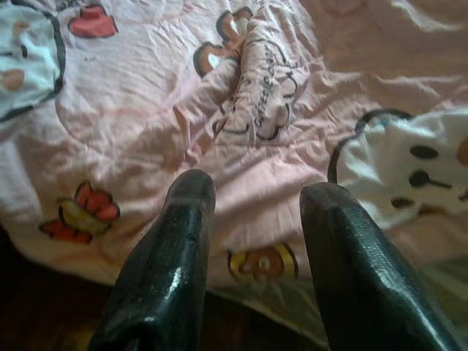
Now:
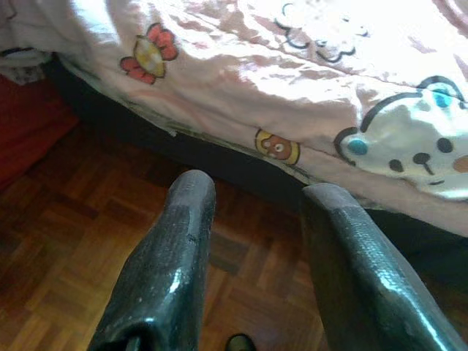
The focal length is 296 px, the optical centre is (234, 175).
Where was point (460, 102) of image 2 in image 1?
out of view
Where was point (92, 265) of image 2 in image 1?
out of view
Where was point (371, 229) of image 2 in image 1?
on the gripper
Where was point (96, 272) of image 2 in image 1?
out of view
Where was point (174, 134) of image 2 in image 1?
hidden
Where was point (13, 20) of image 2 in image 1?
out of view
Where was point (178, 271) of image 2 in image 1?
on the gripper
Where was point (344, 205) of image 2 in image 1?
on the gripper
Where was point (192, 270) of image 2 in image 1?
on the gripper
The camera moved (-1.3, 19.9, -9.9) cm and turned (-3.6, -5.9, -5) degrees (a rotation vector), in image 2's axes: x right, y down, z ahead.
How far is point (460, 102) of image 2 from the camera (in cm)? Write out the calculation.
Same point in image 1: out of view, so can't triangulate
Estimated depth: about 38.2 cm
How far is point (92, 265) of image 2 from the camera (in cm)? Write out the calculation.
Same point in image 1: out of view, so can't triangulate
Estimated depth: about 75.5 cm
